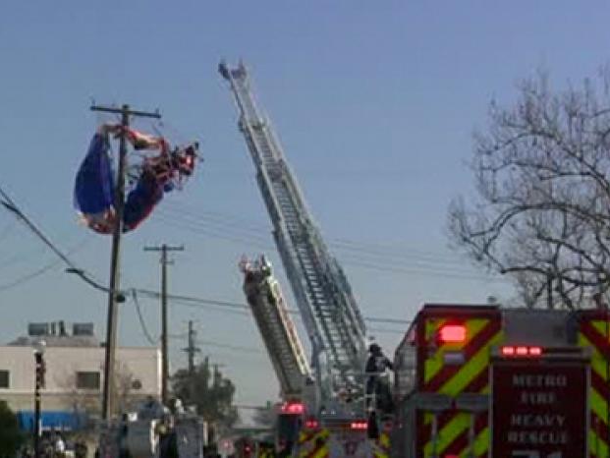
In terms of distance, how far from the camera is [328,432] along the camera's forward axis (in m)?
28.7

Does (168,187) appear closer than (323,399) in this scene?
No

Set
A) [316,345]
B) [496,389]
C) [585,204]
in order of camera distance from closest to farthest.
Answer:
[496,389]
[585,204]
[316,345]

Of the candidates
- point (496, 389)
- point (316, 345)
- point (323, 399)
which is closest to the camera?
point (496, 389)

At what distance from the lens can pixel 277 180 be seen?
5616cm

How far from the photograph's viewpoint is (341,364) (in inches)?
1843

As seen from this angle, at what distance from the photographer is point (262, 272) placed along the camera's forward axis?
53131 millimetres

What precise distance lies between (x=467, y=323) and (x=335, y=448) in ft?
47.1

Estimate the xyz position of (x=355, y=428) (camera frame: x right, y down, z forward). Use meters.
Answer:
(0.85, 3.36, 28.17)

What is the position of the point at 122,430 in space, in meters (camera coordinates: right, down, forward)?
(-4.12, 4.55, 37.64)

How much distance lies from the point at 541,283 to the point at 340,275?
2050 centimetres

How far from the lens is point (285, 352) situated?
5428cm

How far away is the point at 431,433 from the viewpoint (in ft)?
47.0

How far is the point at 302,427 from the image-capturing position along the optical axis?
31.1 metres

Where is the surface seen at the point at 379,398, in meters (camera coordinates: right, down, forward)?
(0.77, 1.76, 17.28)

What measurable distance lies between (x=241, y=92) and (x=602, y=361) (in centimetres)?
4601

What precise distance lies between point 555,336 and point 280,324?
128 ft

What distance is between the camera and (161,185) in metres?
51.2

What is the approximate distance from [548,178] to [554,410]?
44.0 ft

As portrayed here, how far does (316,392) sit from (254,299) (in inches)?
642

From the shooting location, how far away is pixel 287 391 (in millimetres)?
53815

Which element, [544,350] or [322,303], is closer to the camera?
[544,350]

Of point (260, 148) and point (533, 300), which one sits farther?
point (260, 148)
